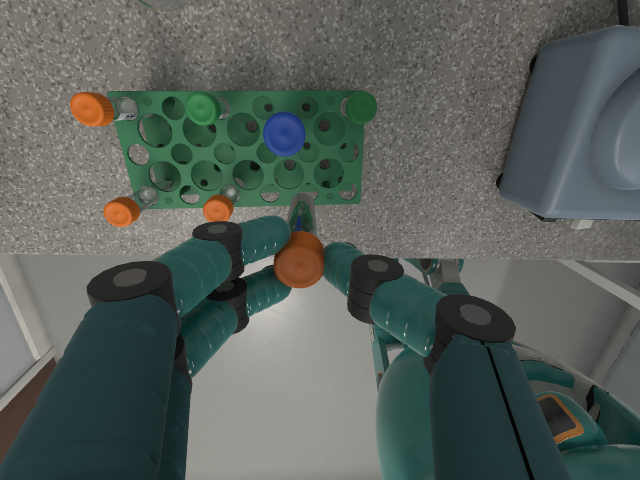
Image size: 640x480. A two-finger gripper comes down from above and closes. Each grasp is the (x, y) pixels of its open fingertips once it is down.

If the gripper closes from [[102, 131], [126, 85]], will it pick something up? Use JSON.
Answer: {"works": true}

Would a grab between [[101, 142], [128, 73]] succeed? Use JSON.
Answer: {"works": true}

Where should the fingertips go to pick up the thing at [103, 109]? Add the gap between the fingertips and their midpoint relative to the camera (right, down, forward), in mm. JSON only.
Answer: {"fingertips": [[104, 75], [122, 139]], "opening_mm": 43, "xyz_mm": [-152, -97, 223]}

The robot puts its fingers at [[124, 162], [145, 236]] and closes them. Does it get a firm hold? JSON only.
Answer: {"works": true}

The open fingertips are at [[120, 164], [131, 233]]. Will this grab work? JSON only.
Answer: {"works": true}

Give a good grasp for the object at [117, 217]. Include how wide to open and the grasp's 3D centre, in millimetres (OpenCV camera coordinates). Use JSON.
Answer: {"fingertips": [[118, 179], [155, 222]], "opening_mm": 43, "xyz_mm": [-151, -32, 252]}

